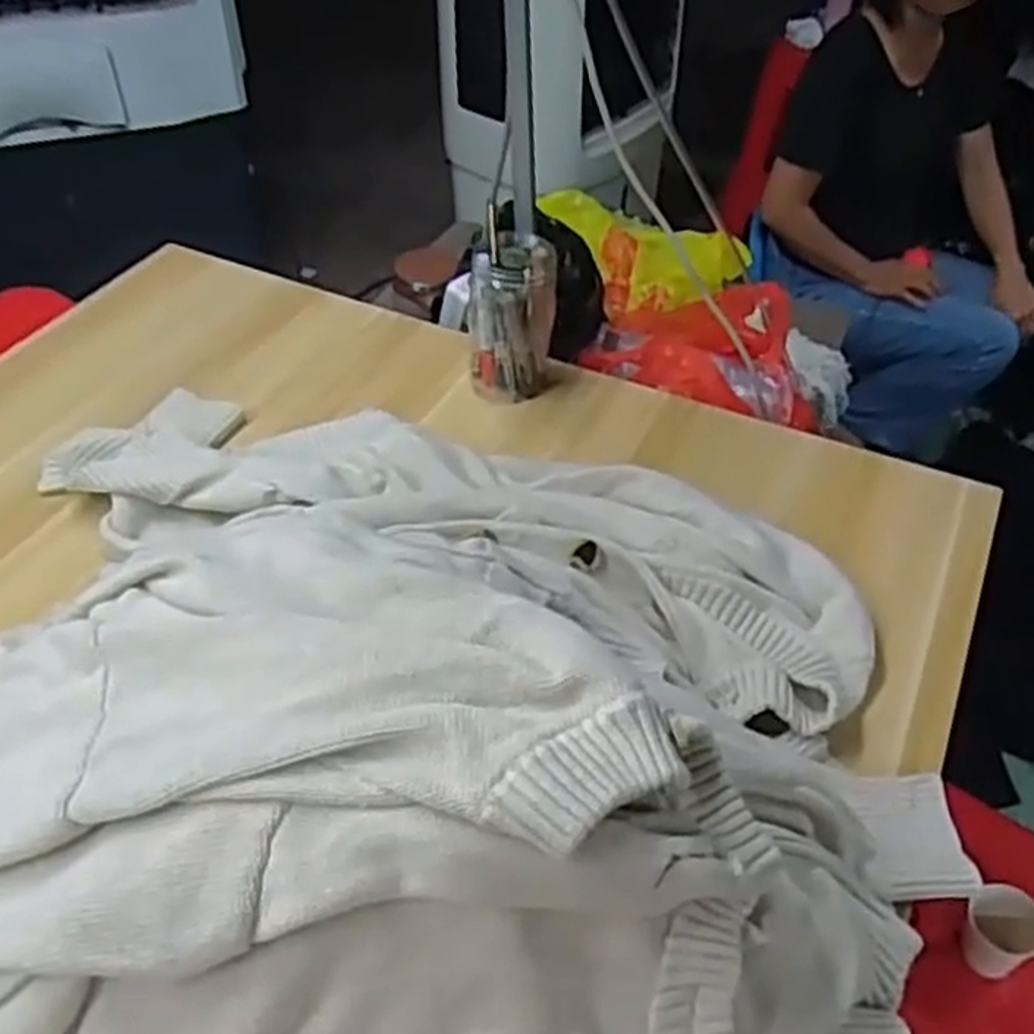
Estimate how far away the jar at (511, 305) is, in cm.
104.7
